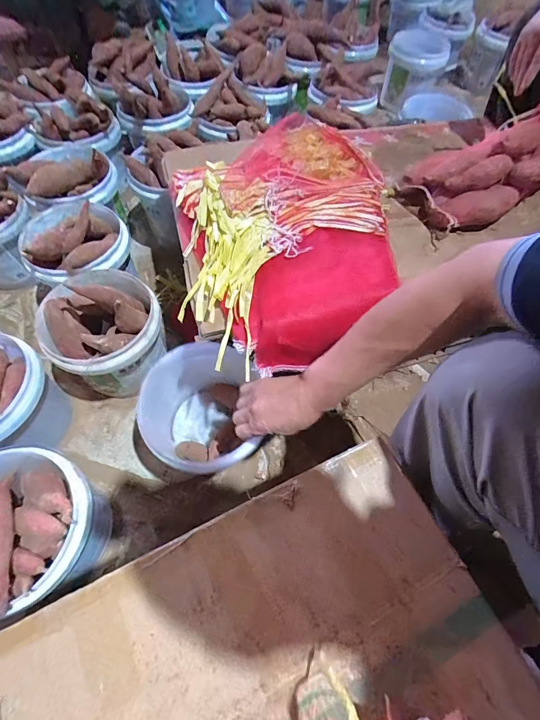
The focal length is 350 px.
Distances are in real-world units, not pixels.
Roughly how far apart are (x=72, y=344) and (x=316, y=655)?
604mm

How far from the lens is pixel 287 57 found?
1.24 metres

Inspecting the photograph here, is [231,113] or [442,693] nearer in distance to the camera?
[442,693]

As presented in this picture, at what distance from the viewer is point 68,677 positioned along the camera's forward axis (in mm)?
308

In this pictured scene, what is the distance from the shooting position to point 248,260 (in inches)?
21.29

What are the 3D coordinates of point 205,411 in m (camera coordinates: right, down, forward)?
(-0.137, 0.109, 0.748)

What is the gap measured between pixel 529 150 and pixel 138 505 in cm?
94.6

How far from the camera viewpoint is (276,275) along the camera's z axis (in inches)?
20.76

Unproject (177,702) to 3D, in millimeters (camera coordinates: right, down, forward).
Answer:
(-80, 295, 305)

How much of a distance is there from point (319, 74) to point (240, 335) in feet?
3.77

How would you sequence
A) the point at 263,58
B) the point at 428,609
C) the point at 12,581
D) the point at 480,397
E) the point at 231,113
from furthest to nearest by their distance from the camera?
1. the point at 263,58
2. the point at 231,113
3. the point at 12,581
4. the point at 428,609
5. the point at 480,397

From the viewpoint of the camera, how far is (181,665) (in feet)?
1.03

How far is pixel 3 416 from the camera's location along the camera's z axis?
1.828 ft

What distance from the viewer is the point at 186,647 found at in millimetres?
321

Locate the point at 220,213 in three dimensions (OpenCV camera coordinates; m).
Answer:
(-0.077, -0.227, 0.550)

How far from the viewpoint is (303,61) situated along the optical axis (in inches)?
48.58

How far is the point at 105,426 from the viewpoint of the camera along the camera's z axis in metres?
0.74

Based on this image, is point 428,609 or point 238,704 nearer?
point 238,704

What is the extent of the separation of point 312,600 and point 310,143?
2.330ft

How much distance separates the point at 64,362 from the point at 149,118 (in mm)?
759

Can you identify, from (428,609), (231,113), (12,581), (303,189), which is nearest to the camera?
(428,609)

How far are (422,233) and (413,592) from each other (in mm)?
555

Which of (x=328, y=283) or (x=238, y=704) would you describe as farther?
(x=328, y=283)
